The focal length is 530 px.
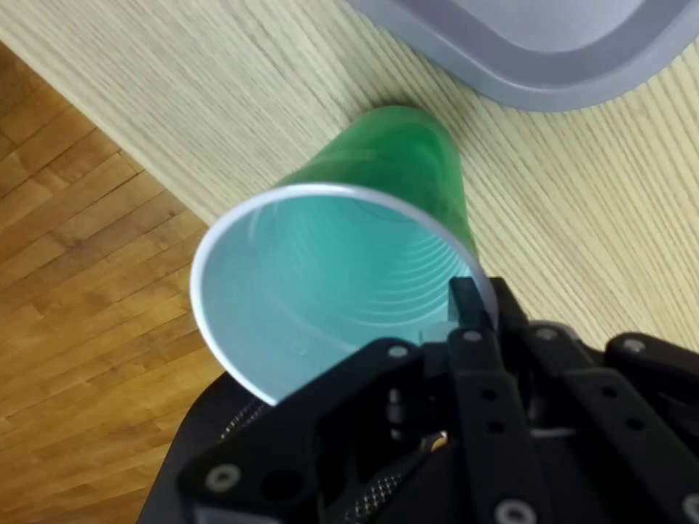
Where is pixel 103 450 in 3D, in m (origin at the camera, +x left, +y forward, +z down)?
(0.856, 1.921, 0.656)

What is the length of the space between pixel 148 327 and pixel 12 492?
4.238 ft

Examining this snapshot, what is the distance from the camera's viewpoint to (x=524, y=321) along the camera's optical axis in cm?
13.4

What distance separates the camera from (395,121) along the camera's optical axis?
0.21 metres

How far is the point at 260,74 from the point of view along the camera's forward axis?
0.801ft

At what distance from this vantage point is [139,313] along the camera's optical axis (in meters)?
1.45

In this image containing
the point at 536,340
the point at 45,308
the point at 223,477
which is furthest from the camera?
the point at 45,308

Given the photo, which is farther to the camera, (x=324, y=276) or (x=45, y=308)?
(x=45, y=308)

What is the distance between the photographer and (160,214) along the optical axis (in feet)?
4.06

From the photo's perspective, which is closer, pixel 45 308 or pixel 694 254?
pixel 694 254

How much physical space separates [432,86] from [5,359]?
5.933ft

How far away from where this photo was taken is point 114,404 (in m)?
1.74

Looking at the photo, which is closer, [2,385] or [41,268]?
[41,268]

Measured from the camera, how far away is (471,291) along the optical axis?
5.91 inches

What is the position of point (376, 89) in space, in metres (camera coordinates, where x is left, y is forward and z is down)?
(-0.013, 0.241, -0.079)

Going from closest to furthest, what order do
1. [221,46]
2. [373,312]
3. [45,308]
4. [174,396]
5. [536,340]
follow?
[536,340]
[373,312]
[221,46]
[45,308]
[174,396]

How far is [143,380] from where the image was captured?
1640mm

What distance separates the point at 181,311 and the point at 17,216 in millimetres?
432

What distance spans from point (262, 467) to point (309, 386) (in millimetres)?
23

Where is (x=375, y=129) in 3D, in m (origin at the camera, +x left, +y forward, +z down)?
(-0.010, 0.199, -0.050)

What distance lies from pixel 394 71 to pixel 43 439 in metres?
2.12

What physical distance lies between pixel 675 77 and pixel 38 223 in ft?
4.55

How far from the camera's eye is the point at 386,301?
8.63 inches
